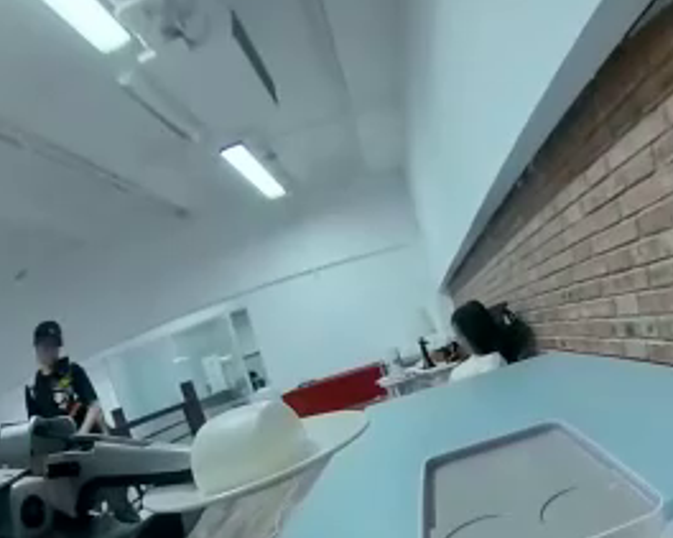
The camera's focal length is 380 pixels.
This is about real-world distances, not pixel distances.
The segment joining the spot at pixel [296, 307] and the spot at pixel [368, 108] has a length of 2684 mm.
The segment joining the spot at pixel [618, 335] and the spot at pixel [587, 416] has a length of 474 mm.
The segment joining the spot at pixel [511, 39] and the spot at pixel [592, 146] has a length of 339 mm.
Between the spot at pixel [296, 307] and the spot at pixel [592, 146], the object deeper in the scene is the spot at pixel [296, 307].
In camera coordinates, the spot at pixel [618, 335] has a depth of 831 mm.
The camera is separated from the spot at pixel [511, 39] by 895 mm.
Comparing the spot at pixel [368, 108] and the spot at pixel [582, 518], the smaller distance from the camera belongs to the spot at pixel [582, 518].
